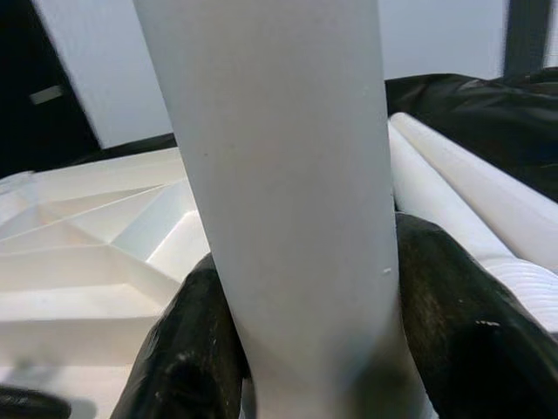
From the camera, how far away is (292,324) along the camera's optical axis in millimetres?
62

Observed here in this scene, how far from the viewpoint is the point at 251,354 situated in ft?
0.225

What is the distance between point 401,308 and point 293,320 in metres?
0.023

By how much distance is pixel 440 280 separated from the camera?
61 mm

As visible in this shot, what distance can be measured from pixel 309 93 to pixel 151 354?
4.8 centimetres

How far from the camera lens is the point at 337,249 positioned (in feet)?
0.193

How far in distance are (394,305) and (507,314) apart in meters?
0.019

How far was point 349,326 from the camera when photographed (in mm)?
63

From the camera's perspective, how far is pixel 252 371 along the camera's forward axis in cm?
7.0

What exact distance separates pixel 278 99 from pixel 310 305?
3.4cm

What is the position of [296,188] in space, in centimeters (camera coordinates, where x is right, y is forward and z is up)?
(0.3, 5.6, 0.2)

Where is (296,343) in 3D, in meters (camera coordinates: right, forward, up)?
(0.003, 0.064, -0.025)

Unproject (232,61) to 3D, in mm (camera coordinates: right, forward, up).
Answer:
(-7, 53, 21)

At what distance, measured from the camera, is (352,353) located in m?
0.065

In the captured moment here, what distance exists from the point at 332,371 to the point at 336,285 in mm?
18

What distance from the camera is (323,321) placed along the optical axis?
0.202 feet

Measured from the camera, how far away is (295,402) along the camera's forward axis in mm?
69
